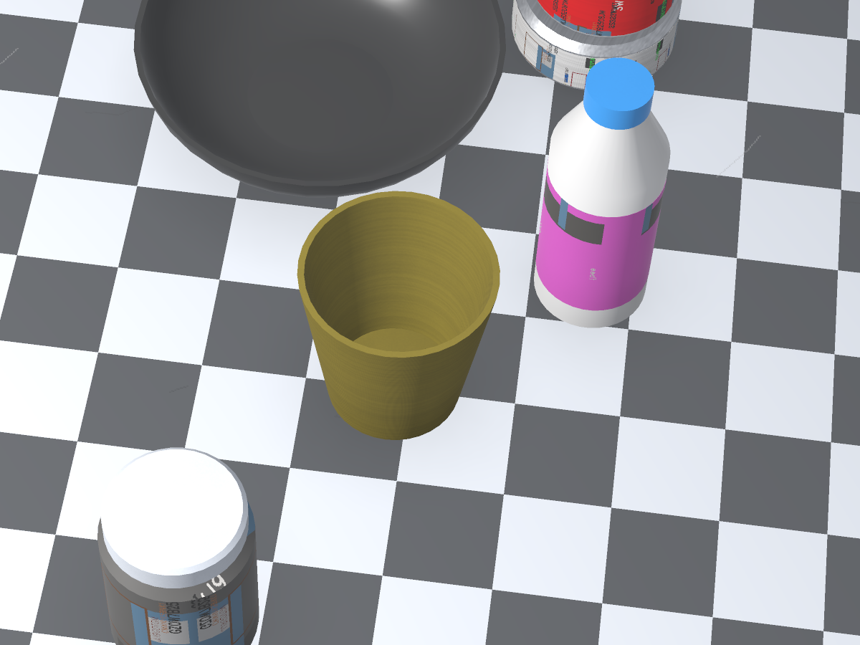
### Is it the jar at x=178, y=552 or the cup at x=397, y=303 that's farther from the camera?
cup

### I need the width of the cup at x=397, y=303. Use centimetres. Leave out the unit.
8.5

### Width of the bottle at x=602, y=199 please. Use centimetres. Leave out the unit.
5.3

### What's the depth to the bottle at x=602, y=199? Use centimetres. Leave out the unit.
113.0

